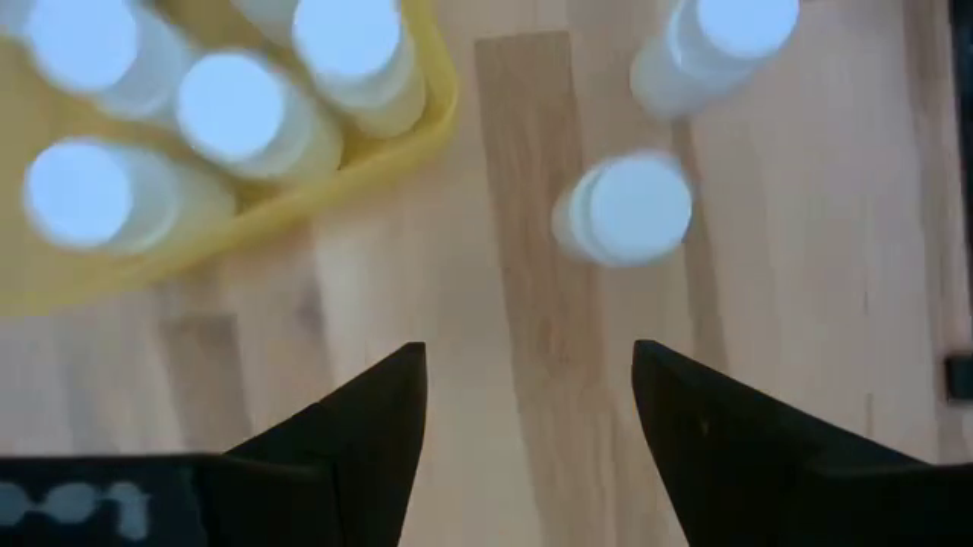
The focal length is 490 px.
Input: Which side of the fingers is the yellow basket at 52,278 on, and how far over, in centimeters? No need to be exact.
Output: I'd say 22 centimeters to the left.
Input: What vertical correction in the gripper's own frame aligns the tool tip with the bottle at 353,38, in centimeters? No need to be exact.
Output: Move the gripper 8 centimeters up.
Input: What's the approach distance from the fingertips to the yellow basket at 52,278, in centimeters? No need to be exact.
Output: 12 centimeters forward.
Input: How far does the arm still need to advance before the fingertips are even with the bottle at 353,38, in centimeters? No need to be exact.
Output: About 8 centimeters along the axis.
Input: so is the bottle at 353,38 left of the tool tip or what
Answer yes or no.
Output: yes
